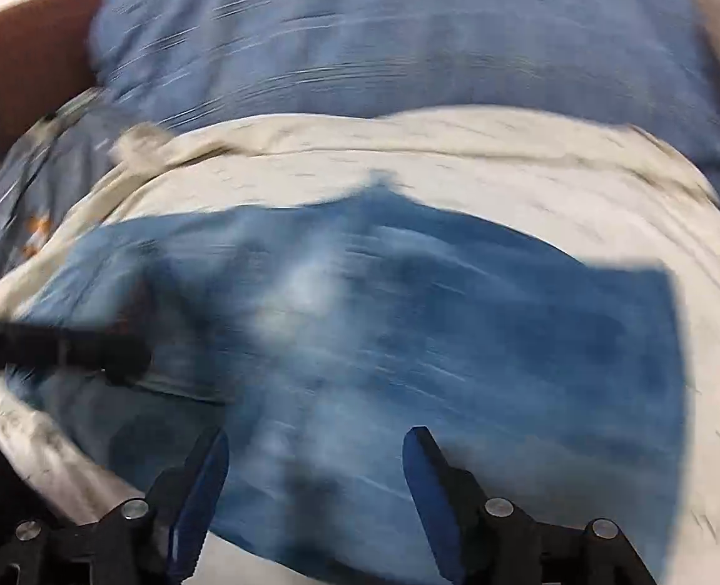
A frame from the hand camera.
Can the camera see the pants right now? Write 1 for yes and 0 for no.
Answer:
1
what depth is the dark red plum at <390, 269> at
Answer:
I can't spot any dark red plum.
